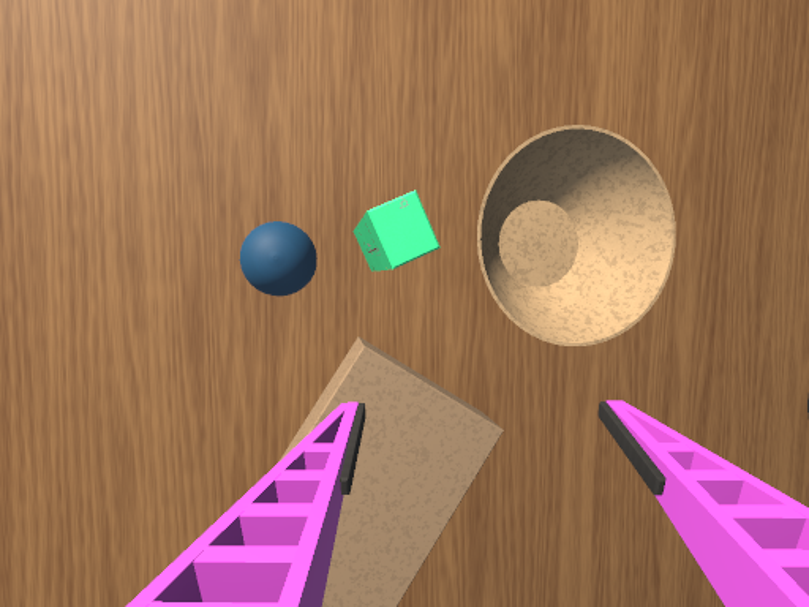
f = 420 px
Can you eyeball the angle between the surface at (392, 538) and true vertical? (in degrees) 90
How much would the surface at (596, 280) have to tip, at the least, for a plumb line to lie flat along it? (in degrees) 37
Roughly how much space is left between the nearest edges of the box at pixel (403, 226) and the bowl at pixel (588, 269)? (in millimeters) 24
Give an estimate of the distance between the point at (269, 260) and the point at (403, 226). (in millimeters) 66
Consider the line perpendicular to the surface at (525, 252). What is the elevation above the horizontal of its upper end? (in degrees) 90
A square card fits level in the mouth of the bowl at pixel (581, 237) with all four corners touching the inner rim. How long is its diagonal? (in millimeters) 100
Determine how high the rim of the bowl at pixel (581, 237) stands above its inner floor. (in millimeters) 39
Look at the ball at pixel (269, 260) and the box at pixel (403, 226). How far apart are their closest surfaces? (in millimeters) 22
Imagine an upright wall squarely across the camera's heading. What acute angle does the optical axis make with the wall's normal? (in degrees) 78
